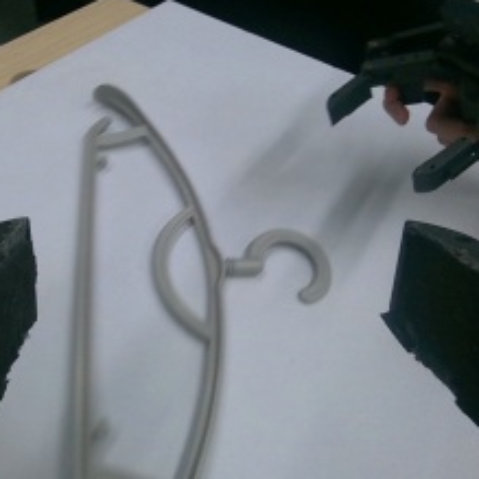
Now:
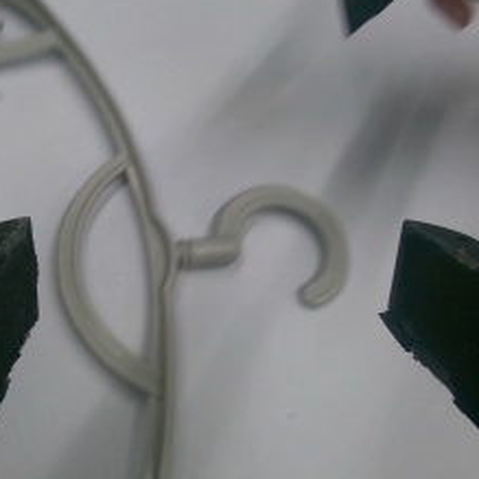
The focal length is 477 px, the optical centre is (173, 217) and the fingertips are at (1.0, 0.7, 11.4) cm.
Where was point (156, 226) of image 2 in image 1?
[212, 250]
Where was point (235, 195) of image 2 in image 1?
[260, 234]
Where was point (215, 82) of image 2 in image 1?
[247, 159]
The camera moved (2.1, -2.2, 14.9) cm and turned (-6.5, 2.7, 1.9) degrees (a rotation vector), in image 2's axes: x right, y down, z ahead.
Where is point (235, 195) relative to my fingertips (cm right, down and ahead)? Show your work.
In image 1: (260, 234)
Lens distortion: small
Corrected for the turn = (260, 234) rotated by (6.5, -2.7, -1.9) degrees = (237, 177)
Shift in y = 177 − 195 = -18 px
Pixels from centre = 177 − 217 = -40 px
Depth = (focal length × move down − pixels from centre × move ahead) ÷ shift = (477 × (-2.2) − (-40) × 14.9) ÷ (-18) = (-1049.4 − (-596)) ÷ (-18) = -453.4 ÷ (-18) = 25.2 cm
Right of the camera = (x − centre x) × depth ÷ focal length = (235 − 173) × 25.2 ÷ 477 = 3.3 cm
Down from the camera = (y − centre y) × depth ÷ focal length = (195 − 217) × 25.2 ÷ 477 = -1.2 cm
From the fingertips = (right, down, depth) − fingertips = (3.3, -1.2, 25.2) − (1.0, 0.7, 11.4) = (2.3, -1.9, 13.8) cm
Is that point where the fingertips would close? no
